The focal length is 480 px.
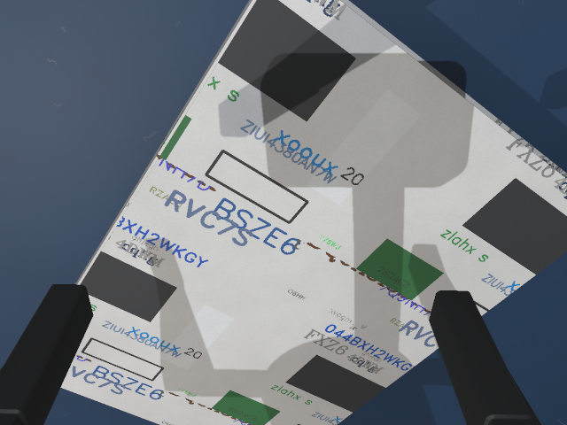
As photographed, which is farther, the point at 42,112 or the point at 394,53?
the point at 42,112

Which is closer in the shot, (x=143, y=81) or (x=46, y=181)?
(x=143, y=81)

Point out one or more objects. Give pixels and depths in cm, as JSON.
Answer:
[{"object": "book", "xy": [307, 227], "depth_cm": 18.9}]

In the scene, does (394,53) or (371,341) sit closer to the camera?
(394,53)

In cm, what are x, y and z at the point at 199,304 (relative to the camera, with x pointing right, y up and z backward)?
(-3.7, -4.1, -21.3)

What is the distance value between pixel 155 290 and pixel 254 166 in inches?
3.01

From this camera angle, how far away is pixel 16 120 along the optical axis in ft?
0.607

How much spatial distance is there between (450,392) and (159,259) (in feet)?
0.615

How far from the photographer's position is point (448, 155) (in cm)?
17.1

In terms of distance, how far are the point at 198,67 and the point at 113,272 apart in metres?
0.093

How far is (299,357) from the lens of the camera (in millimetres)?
233

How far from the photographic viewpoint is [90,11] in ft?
0.532

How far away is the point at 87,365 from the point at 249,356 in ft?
0.265

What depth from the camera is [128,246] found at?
0.640ft

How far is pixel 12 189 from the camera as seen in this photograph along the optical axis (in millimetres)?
203

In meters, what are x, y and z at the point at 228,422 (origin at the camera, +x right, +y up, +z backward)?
(-0.030, -0.116, -0.264)

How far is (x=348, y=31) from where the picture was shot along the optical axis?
0.483 ft

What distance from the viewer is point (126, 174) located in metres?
0.198
